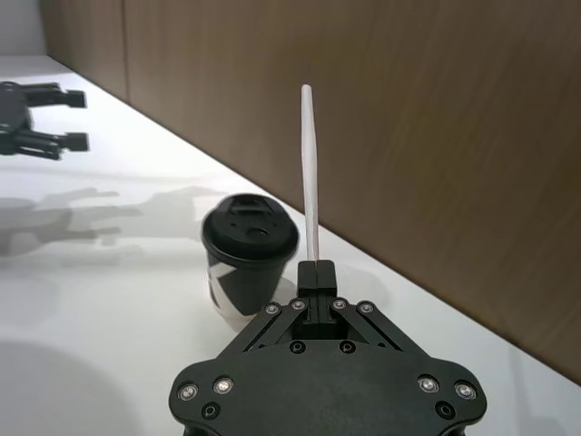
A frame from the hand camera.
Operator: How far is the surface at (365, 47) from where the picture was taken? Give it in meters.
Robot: 0.391 meters
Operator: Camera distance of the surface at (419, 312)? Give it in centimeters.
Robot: 41.2 centimeters
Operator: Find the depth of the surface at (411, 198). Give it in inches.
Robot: 16.4 inches
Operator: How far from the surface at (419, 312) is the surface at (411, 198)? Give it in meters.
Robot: 0.132 meters
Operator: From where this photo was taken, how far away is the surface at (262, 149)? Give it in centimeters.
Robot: 53.9 centimeters
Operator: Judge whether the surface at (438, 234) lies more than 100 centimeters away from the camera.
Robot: No
